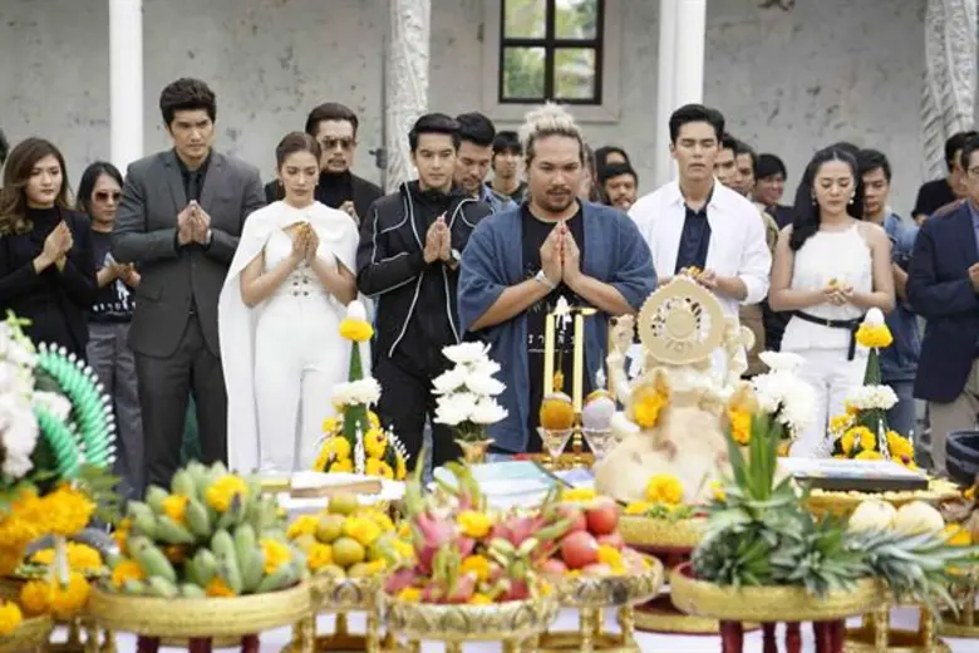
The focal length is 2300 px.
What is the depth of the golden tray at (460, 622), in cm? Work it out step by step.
Opposite edges: (384, 617), (555, 616)
Real span ≈ 29.9 cm
Span in the image = √((555 − 384)² + (617 − 616)²) = 171 px
Depth = focal length × real span / span in the image = 2300 × 29.9 / 171 = 402.2 cm
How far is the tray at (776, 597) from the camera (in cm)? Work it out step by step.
Opposite edges: (670, 588), (884, 603)
Real span ≈ 38.3 cm
Span in the image = √((884 − 670)² + (603 − 588)²) = 215 px
Depth = focal length × real span / span in the image = 2300 × 38.3 / 215 = 409.7 cm
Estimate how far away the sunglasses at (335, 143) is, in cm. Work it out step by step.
Opposite edges: (321, 144), (355, 143)
Real span ≈ 12.7 cm
Span in the image = √((355 − 321)² + (144 − 143)²) = 34 px
Depth = focal length × real span / span in the image = 2300 × 12.7 / 34 = 859.1 cm
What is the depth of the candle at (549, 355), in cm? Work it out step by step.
Opposite edges: (549, 312), (548, 395)
Real span ≈ 18.7 cm
Span in the image = √((549 − 548)² + (395 − 312)²) = 83 px
Depth = focal length × real span / span in the image = 2300 × 18.7 / 83 = 518.2 cm
